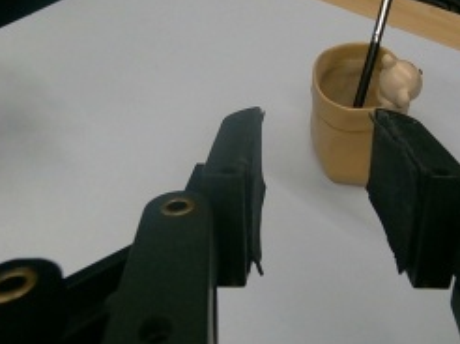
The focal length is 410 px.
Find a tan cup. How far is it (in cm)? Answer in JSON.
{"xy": [341, 124], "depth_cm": 27.3}
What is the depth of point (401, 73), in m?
0.247
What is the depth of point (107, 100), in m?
0.407
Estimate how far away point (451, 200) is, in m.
0.074
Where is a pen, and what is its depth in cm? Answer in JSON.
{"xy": [365, 75], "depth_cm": 29.8}
